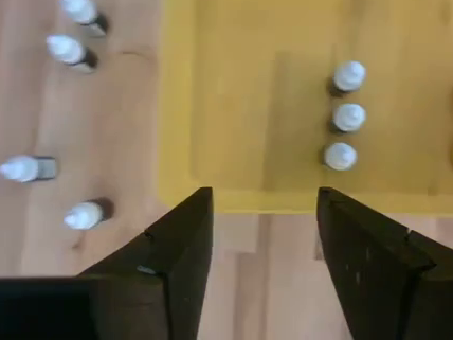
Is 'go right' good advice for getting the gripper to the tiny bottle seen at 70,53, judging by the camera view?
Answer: no
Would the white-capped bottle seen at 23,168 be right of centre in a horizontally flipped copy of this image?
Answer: yes
